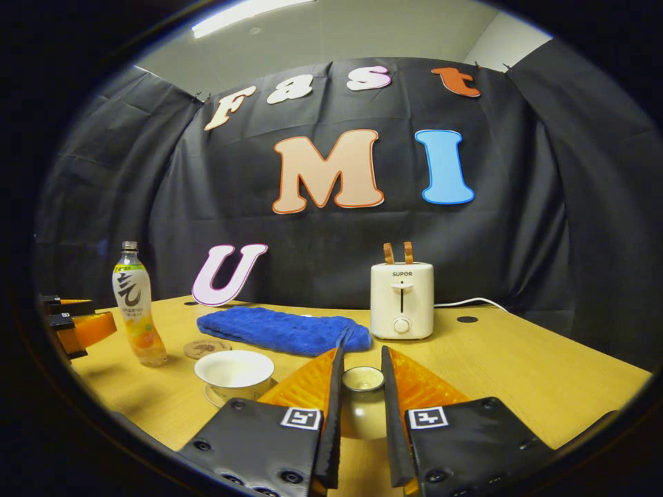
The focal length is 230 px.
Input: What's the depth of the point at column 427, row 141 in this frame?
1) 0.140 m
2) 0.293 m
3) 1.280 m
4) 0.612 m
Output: 4
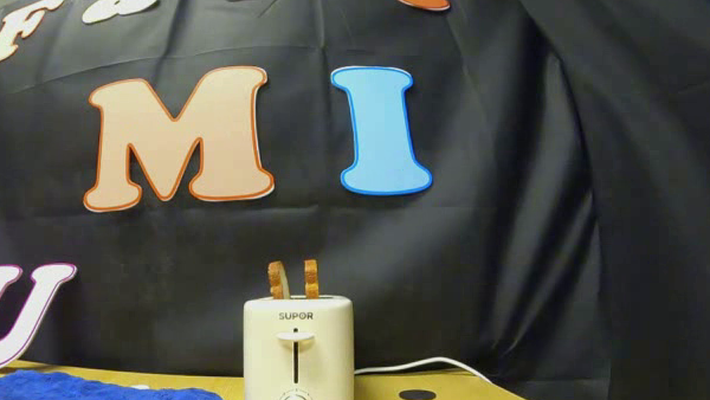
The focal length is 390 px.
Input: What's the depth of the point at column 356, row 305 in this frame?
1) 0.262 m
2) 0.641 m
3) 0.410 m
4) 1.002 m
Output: 2
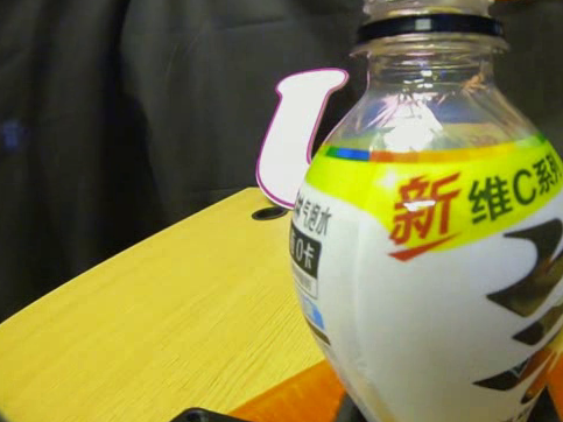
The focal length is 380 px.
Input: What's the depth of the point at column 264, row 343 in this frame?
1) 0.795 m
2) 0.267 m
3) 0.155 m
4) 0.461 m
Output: 2
